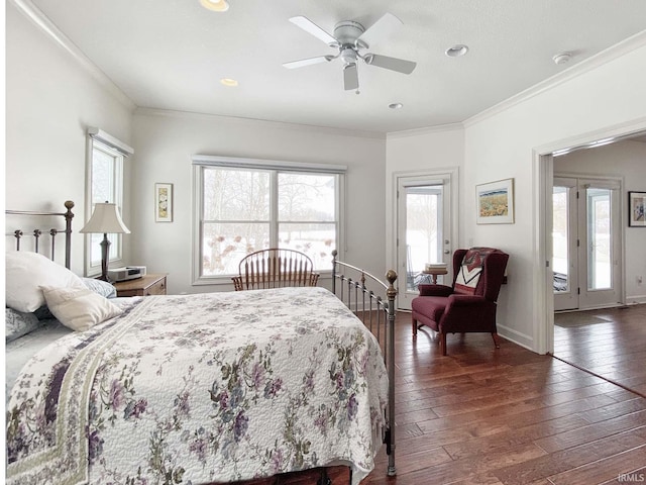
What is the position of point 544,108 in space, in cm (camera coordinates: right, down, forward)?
(225, -136, 313)

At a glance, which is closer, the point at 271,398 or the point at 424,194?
the point at 271,398

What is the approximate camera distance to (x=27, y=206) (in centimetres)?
216

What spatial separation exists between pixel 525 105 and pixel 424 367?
9.71 feet

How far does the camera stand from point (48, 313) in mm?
1620

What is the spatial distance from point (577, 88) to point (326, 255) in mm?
3288

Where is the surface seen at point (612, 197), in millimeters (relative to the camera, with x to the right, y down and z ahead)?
(4600, -715, 4910)

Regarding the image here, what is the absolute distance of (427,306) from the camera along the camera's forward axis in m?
3.33

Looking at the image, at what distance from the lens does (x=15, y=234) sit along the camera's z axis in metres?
1.98

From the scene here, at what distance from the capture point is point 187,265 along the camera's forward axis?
3.99 meters

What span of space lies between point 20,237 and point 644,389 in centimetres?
473

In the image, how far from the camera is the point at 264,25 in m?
2.25

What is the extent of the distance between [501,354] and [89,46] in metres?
4.68

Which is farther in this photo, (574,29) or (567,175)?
(567,175)

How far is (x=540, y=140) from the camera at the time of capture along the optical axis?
3.17 metres

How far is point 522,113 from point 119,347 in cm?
412

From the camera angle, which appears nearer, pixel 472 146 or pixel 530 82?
pixel 530 82

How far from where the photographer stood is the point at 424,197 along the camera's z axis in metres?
4.66

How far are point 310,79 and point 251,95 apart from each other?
77 cm

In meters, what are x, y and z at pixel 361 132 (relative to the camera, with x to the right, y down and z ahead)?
(0.58, -1.63, 4.61)

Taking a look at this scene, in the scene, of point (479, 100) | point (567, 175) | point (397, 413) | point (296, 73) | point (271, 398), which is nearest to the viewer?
point (271, 398)

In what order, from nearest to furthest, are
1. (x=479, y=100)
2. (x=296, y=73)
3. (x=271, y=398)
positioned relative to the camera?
(x=271, y=398)
(x=296, y=73)
(x=479, y=100)

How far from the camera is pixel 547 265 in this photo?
3.20 meters
